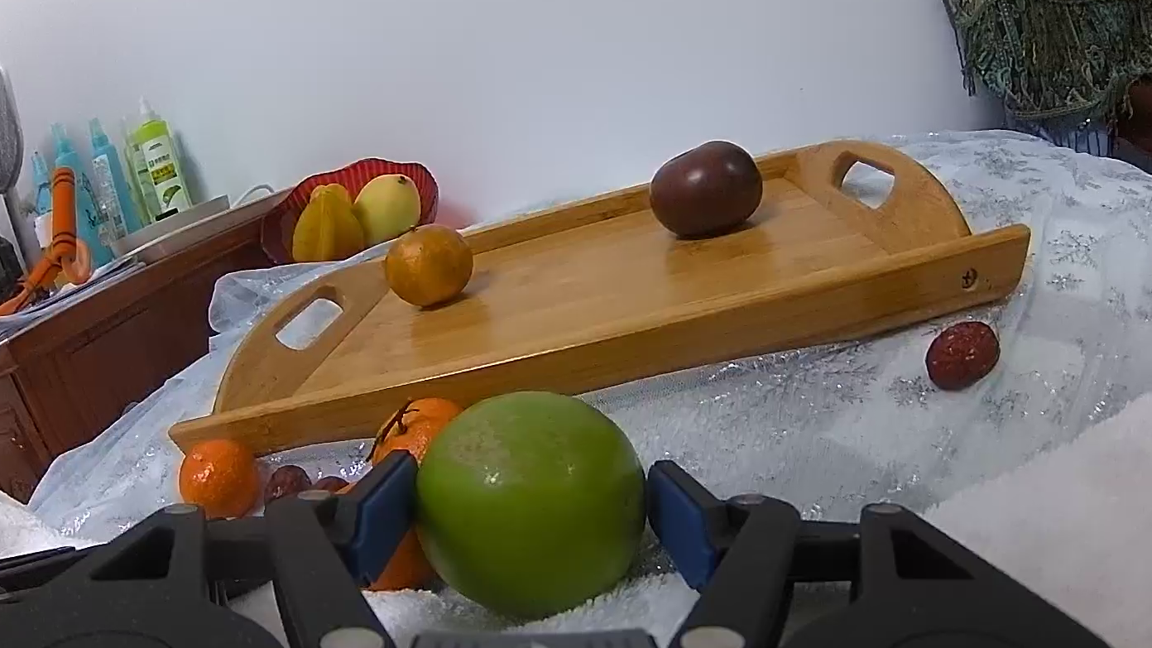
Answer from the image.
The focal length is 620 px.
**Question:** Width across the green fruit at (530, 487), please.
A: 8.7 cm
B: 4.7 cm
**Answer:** B

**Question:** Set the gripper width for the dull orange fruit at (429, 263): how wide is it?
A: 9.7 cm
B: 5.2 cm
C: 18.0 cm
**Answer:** B

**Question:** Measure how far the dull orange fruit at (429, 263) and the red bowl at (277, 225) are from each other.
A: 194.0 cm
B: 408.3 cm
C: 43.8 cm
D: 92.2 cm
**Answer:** C

